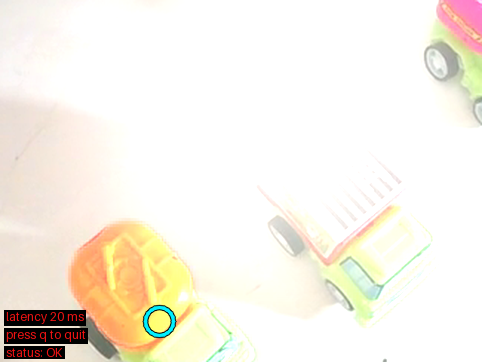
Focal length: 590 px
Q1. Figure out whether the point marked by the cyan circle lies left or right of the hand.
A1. Left.

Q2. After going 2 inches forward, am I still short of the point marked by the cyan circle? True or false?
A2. False.

